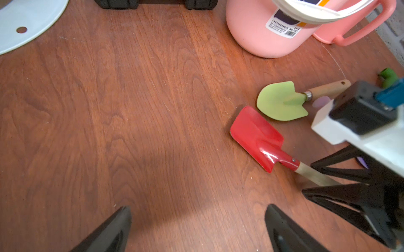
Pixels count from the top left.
Lining up with the green trowel @ <282, 102> — what's the left/right and up/down move for the gripper? I need it in cm. No need to be exact. Don't use digits. -> Sixteen centimetres to the right, one centimetre up
How far is the green trowel @ <282, 102> beyond where the jaws currently end, along the gripper axis? I need it in cm. No need to be exact. Don't use digits. -> Nineteen centimetres
